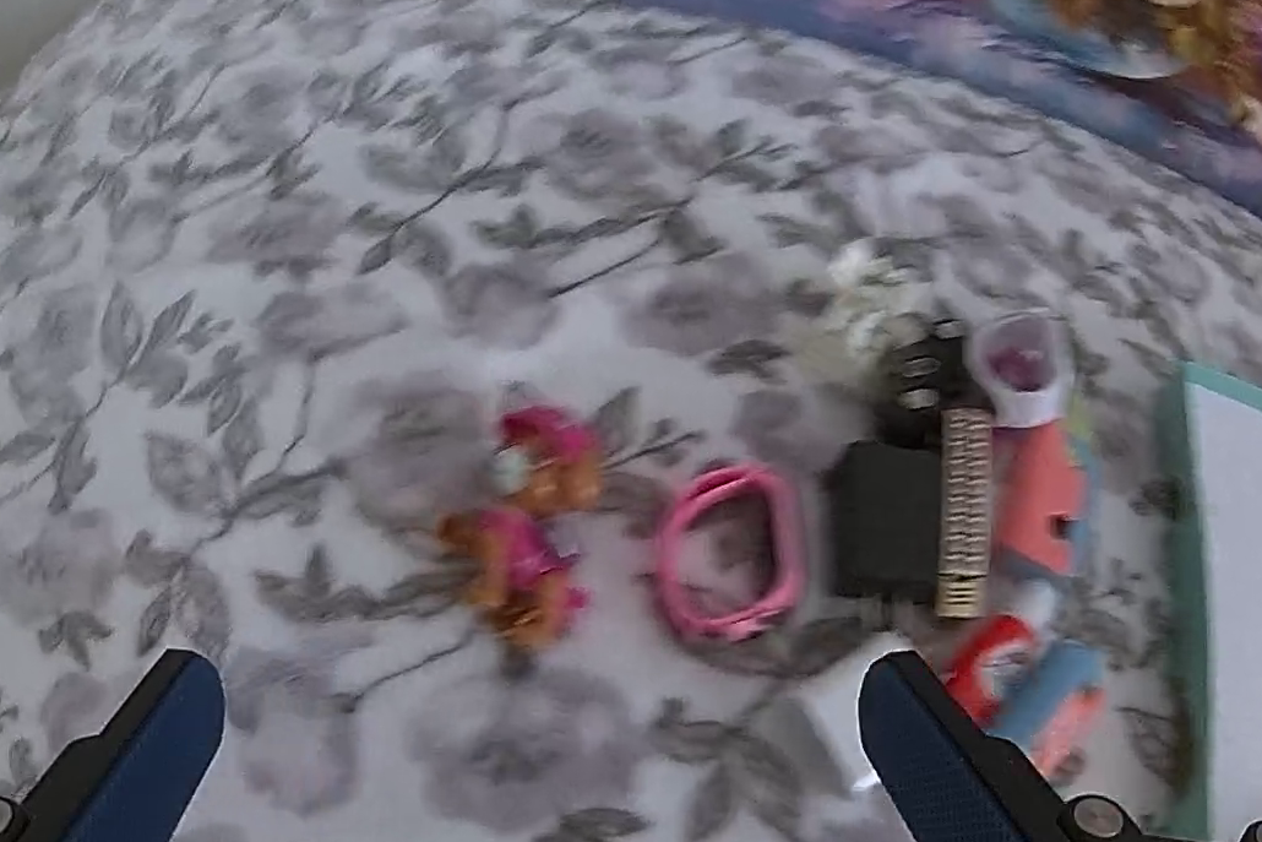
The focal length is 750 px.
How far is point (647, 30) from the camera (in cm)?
43.3
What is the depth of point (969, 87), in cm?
40.9
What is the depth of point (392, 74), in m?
0.419
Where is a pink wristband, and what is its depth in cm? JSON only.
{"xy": [713, 487], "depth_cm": 26.6}
